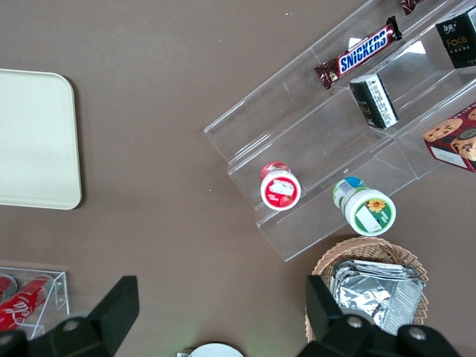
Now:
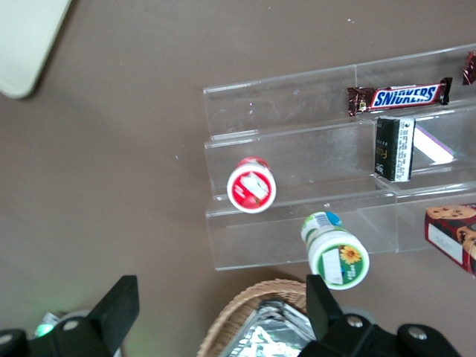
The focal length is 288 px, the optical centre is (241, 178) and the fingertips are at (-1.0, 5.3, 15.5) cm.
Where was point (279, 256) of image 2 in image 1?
[327, 228]
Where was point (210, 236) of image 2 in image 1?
[268, 238]
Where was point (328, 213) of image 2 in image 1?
[347, 178]
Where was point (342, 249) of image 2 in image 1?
[368, 204]
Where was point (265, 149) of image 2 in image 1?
[275, 152]
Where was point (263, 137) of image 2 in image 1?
[269, 145]
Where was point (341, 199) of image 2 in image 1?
[353, 162]
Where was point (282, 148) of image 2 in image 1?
[287, 145]
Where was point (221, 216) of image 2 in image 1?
[268, 220]
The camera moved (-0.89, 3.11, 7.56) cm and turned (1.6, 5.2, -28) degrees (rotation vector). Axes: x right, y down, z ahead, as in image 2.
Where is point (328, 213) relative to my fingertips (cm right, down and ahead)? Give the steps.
Match in image 1: (347, 178)
Lens distortion: small
Corrected for the turn = (347, 178) rotated by (-1.6, -5.2, 28) degrees = (306, 228)
Disparity in x = 306 − 328 = -22 px
Pixels from centre = 306 − 241 = 65 px
Depth = (focal length × move right − pixels from centre × move ahead) ÷ disparity = (288 × (-0.89) − 65 × 7.56) ÷ (-22) = (-256.32 − 491.4) ÷ (-22) = -747.72 ÷ (-22) = 34.0 cm
Right of the camera = (x − centre x) × depth ÷ focal length = (328 − 241) × 34.0 ÷ 288 = 10.3 cm
Down from the camera = (y − centre y) × depth ÷ focal length = (213 − 178) × 34.0 ÷ 288 = 4.1 cm
From the fingertips = (right, down, depth) − fingertips = (10.3, 4.1, 34.0) − (-1.0, 5.3, 15.5) = (11.3, -1.2, 18.5) cm
Between the fingers? no
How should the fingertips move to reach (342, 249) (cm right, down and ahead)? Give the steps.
Match in image 1: (368, 204)
Lens distortion: small
Corrected for the turn = (368, 204) rotated by (-1.6, -5.2, 28) degrees = (312, 260)
Disparity in x = 312 − 342 = -30 px
Pixels from centre = 312 − 241 = 71 px
Depth = (focal length × move right − pixels from centre × move ahead) ÷ disparity = (288 × (-0.89) − 71 × 7.56) ÷ (-30) = (-256.32 − 536.76) ÷ (-30) = -793.08 ÷ (-30) = 26.4 cm
Right of the camera = (x − centre x) × depth ÷ focal length = (342 − 241) × 26.4 ÷ 288 = 9.3 cm
Down from the camera = (y − centre y) × depth ÷ focal length = (249 − 178) × 26.4 ÷ 288 = 6.5 cm
From the fingertips = (right, down, depth) − fingertips = (9.3, 6.5, 26.4) − (-1.0, 5.3, 15.5) = (10.3, 1.2, 10.9) cm
Between the fingers? no
